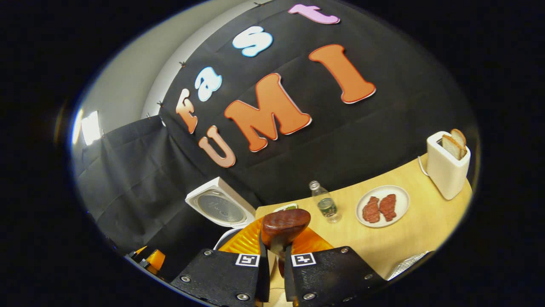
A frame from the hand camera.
Operator: Can you tell how far the small plastic bottle at x=326, y=207 is from the camera, in centimeters?
Robot: Maybe 40.4 centimeters.
Operator: Give me the range from the camera to the spoon at x=285, y=224. Answer in centimeters.
Robot: Close to 8.0 centimeters.
Operator: Say whether pixel x=171, y=210 is located less than 38 centimeters from the camera that shot this. (Y/N)
Robot: N
Operator: From the small plastic bottle at x=326, y=207, how far is pixel x=309, y=203, in centimeters?
Robot: roughly 27.5 centimeters
